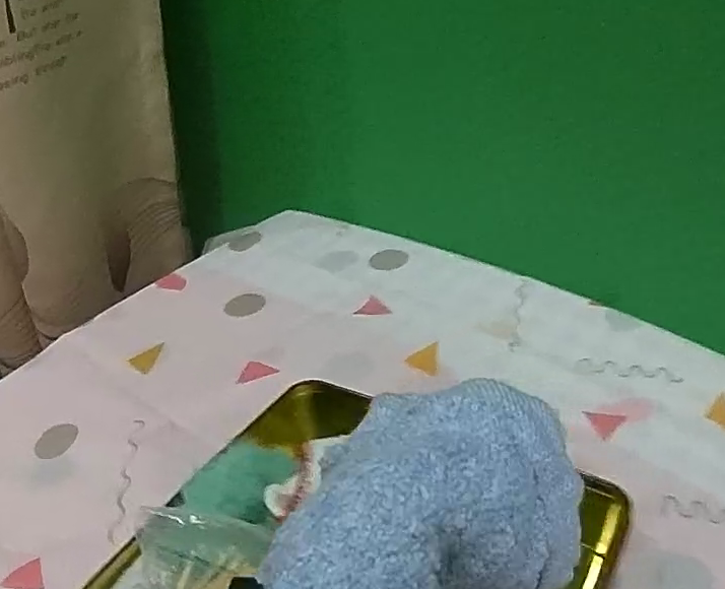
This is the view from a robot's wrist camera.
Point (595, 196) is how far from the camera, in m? Approximately 0.416 m.
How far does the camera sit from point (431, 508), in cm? Looks like 9.8 cm.
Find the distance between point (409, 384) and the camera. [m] Point (409, 384) sits about 0.377 m away.
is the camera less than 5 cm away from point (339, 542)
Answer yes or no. No
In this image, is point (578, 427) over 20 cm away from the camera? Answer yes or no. Yes
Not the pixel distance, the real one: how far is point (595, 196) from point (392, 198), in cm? The distance is about 18.7 cm.
